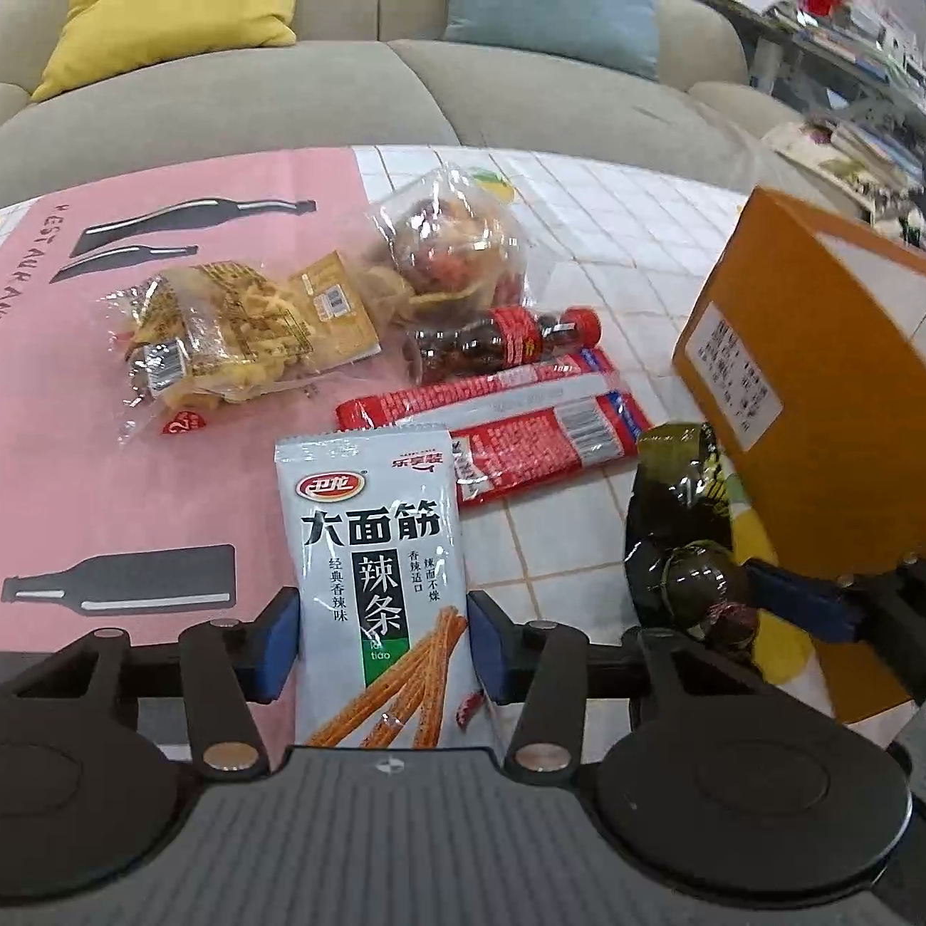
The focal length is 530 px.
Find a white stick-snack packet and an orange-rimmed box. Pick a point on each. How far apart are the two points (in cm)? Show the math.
White stick-snack packet: at (372, 526), depth: about 14.7 cm
Orange-rimmed box: at (815, 348), depth: about 15.9 cm
Gap in the image plane: about 19.0 cm
Depth gap = 15.9 - 14.7 = 1.2 cm
Distance = sqrt(gap in the image plane^2 + depth gap^2) = sqrt(19.0^2 + 1.2^2) = 19.0 cm
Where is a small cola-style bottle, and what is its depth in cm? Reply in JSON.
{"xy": [502, 339], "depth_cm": 22.5}
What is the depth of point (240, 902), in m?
0.037
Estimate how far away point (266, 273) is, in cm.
28.2
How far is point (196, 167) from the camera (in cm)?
37.9
